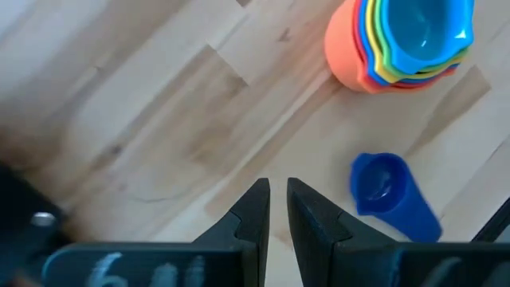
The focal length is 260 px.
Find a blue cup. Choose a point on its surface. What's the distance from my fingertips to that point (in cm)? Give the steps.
Where the fingertips would meet: pixel (280, 191), depth ~ 11.0 cm
Blue cup: pixel (385, 191), depth ~ 22.8 cm
Forward = object depth - fingertip depth = 22.8 - 11.0 = 11.8 cm
Right of the fingertips ~ 10.4 cm
Down from the fingertips ~ 2.2 cm
Distance = sqrt(forward**2 + right**2 + down**2) = sqrt(11.8**2 + 10.4**2 + 2.2**2) = 15.9 cm
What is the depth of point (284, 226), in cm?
22.6
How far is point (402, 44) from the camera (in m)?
0.162
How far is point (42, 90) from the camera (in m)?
0.184
